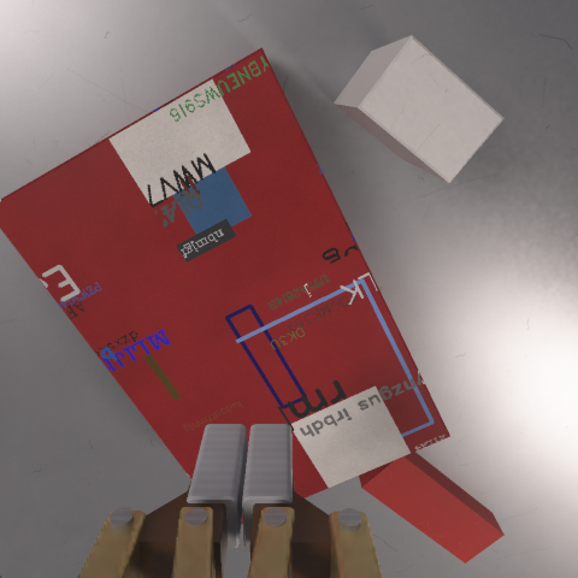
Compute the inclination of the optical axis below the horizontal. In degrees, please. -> About 68 degrees
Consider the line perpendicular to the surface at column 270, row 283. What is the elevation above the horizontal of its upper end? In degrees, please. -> About 90 degrees
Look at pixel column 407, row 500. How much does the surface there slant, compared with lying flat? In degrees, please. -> About 0 degrees
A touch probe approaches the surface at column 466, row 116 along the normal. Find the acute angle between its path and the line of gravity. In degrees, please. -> About 0 degrees
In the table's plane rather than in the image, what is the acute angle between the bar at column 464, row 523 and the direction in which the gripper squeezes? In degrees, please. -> About 42 degrees
